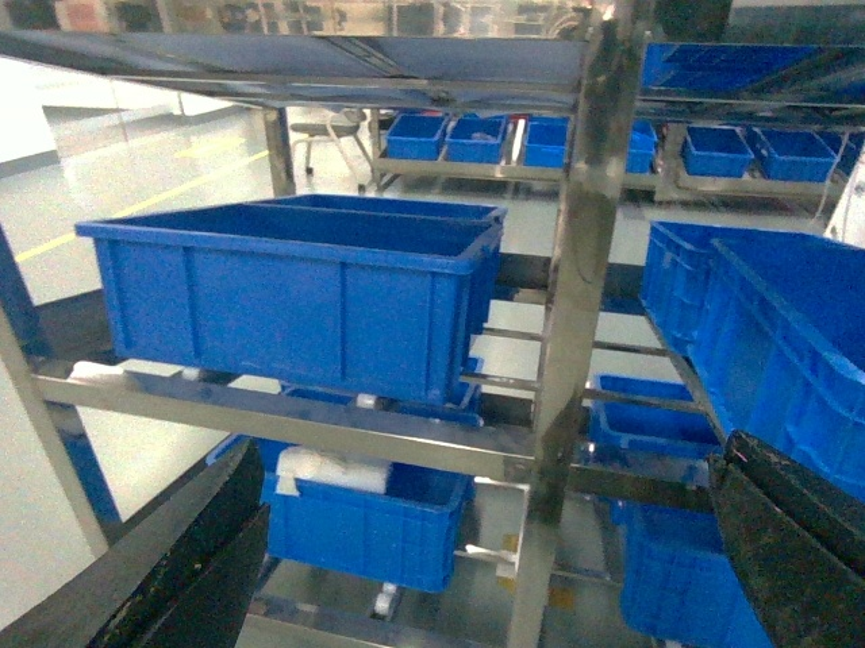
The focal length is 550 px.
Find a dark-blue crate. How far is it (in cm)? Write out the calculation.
Position in the image: (268, 290)
Opposite edges: (102, 282), (470, 313)
Size in the image = √((470 - 102)² + (313 - 282)²) = 369 px
Actual size ≈ 43.9 cm
Depth = focal length · actual size / size in the image = 550 · 43.9 / 369 = 65.4 cm
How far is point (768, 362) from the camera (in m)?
0.486
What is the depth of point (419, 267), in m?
0.547
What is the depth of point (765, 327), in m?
0.507
